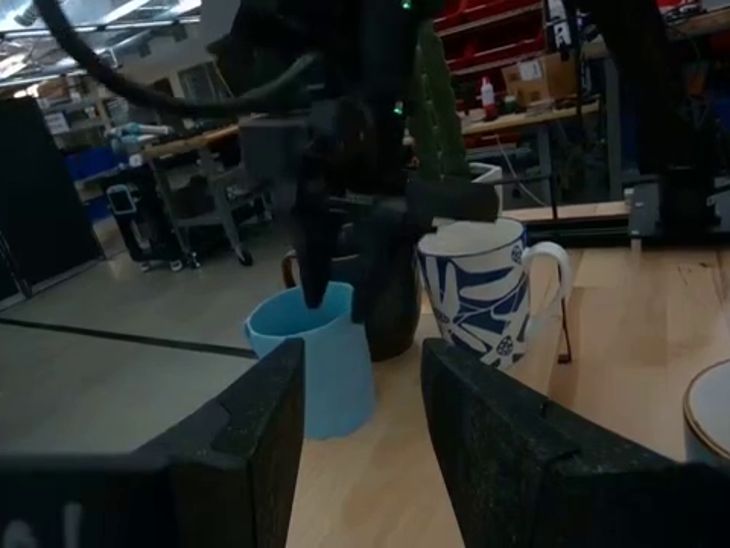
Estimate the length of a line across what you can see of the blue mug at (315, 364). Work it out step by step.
True size ≈ 12.0 cm
Edge pixels: (292, 290), (337, 435)
Apparent size = √((337 − 292)² + (435 − 290)²) = 152 px
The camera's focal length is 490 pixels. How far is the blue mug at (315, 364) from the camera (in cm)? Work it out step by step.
Depth = focal length × true size / apparent size = 490 × 12.0 / 152 = 38.7 cm
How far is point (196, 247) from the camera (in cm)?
413.7
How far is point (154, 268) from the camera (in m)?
4.347
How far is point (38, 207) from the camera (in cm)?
440.4
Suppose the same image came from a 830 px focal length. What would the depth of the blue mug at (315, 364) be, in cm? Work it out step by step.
Depth = focal length × true size / apparent size = 830 × 12.0 / 152 = 65.5 cm
